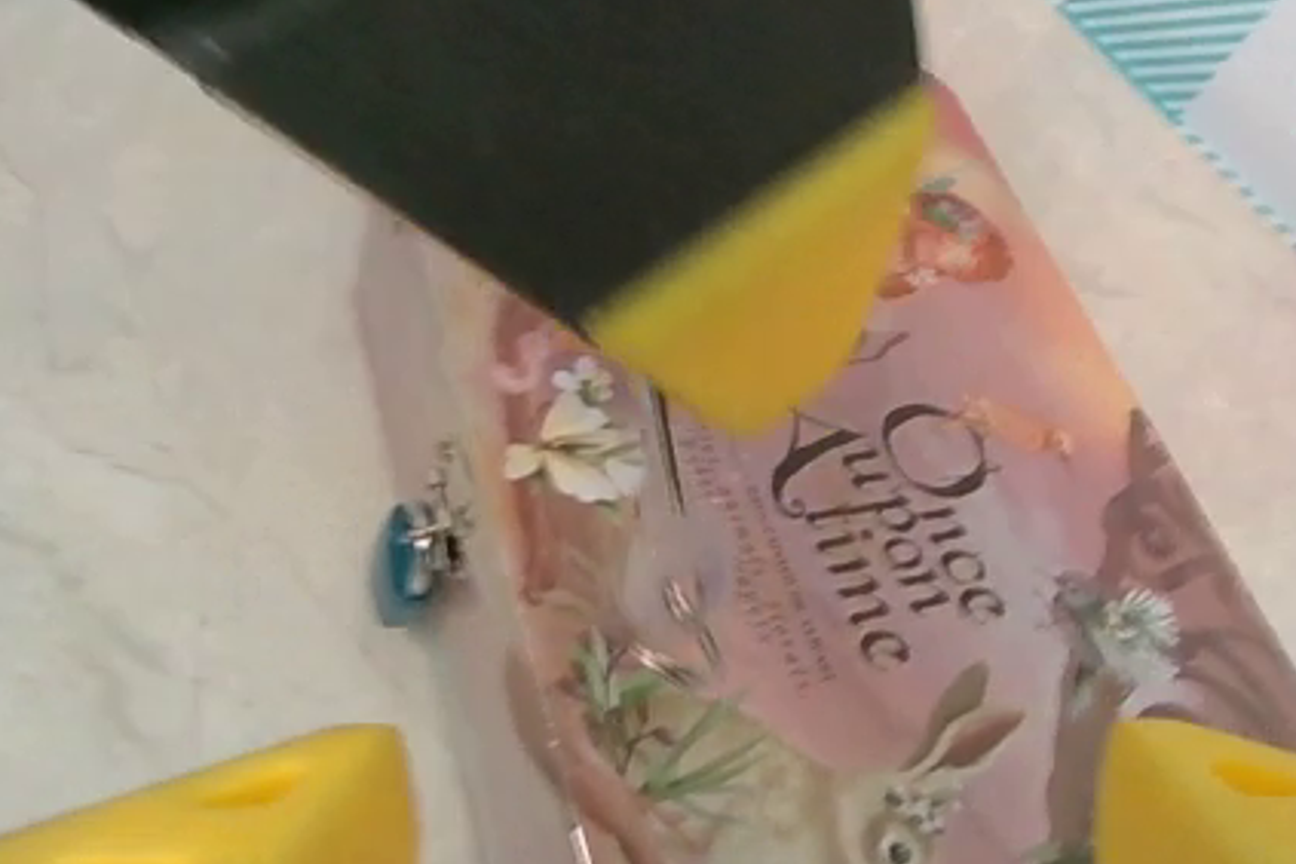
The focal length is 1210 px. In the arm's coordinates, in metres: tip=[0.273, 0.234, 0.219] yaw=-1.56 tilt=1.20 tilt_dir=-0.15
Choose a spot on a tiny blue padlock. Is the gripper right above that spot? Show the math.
Tiny blue padlock: at (415, 562)
Going straight down, the gripper lands: below the picture
Error right in the picture ≈ -0.017 m
Error up in the picture ≈ 0.102 m
Picture right, in the arm's axes = (cos(yaw), sin(yaw)) = (cos(-1.56), sin(-1.56)) = (0.011, -1.000)
Picture up, in the arm's axes = (-sin(yaw), cos(yaw)) = (1.000, 0.011)
Move = error right * picture right + error up * picture up = -0.017 * (0.011, -1.000) + 0.102 * (1.000, 0.011) = (0.102, 0.018) m
New position = tip + move = (0.273, 0.234) + (0.102, 0.018) = (0.375, 0.252) m
Length of the move = sqrt(0.102^2 + 0.018^2) = 0.104 m
Lined up (within 0.02 m)? 0.104 >= 0.02, so no
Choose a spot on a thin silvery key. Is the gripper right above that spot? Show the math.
Thin silvery key: at (669, 458)
Going straight down, the gripper lands: below the picture
Error right in the picture ≈ 0.028 m
Error up in the picture ≈ 0.115 m
Picture right, in the arm's axes = (cos(yaw), sin(yaw)) = (cos(-1.56), sin(-1.56)) = (0.011, -1.000)
Picture up, in the arm's axes = (-sin(yaw), cos(yaw)) = (1.000, 0.011)
Move = error right * picture right + error up * picture up = 0.028 * (0.011, -1.000) + 0.115 * (1.000, 0.011) = (0.115, -0.027) m
New position = tip + move = (0.273, 0.234) + (0.115, -0.027) = (0.388, 0.207) m
Length of the move = sqrt(0.115^2 + (-0.027)^2) = 0.118 m
Lined up (within 0.02 m)? 0.118 >= 0.02, so no
